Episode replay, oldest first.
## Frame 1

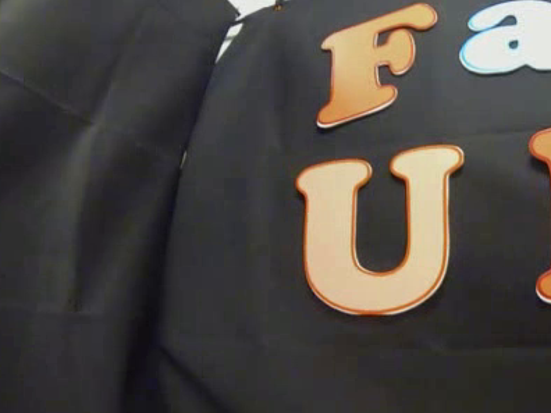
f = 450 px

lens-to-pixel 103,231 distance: 836 mm
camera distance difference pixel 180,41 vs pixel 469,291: 450 mm
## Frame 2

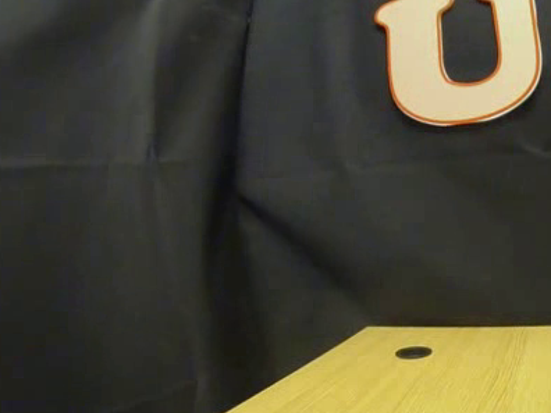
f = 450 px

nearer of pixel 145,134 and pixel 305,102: pixel 145,134
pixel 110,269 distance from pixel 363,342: 443 mm
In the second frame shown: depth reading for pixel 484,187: 670 mm
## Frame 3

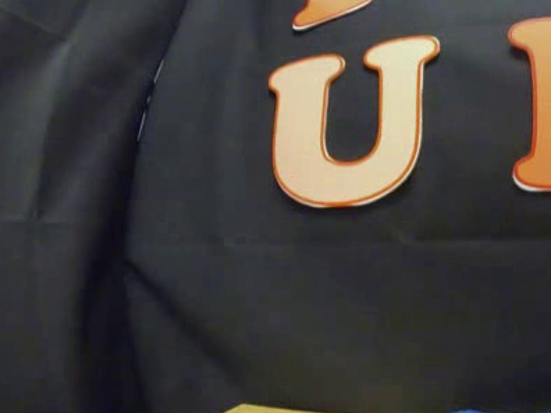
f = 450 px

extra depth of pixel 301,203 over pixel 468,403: 199 mm
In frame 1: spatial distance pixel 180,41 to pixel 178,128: 269 mm
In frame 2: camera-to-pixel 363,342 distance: 723 mm
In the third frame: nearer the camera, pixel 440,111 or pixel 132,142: pixel 440,111
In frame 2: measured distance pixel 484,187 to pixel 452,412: 432 mm
